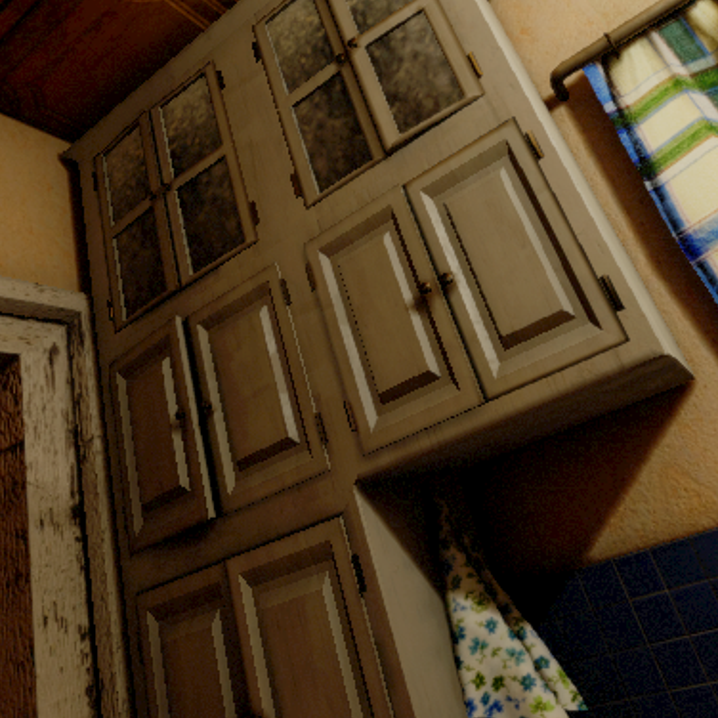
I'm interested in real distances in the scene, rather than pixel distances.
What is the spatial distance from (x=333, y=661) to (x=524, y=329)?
68 centimetres

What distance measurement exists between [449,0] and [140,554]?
1.43 meters

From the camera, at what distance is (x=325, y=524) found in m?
1.24

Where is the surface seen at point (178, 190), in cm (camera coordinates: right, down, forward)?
(-49, -47, 162)

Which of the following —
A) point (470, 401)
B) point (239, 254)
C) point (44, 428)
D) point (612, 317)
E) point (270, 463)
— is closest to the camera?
point (612, 317)

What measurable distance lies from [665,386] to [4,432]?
155cm

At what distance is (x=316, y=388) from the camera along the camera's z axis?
1.30 m

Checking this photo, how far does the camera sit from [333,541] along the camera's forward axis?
1228 millimetres

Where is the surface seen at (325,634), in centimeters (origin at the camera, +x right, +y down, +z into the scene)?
(-6, 49, 121)

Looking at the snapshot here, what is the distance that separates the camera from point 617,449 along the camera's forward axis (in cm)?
144

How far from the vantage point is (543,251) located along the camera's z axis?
42.3 inches

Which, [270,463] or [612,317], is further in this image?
[270,463]

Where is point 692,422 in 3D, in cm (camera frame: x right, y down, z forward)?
(73, 13, 136)

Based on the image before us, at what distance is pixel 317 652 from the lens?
3.99 ft

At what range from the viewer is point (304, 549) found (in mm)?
1259

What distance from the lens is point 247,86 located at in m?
1.52

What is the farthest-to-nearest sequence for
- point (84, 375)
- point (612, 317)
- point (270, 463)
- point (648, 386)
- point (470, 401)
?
point (84, 375) > point (270, 463) > point (648, 386) > point (470, 401) > point (612, 317)

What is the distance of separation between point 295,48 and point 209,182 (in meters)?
0.41

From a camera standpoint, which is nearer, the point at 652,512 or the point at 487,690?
the point at 487,690

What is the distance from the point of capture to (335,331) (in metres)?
1.28

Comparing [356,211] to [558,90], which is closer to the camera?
[356,211]

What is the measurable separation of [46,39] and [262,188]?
2.66ft

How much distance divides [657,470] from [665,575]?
8.2 inches
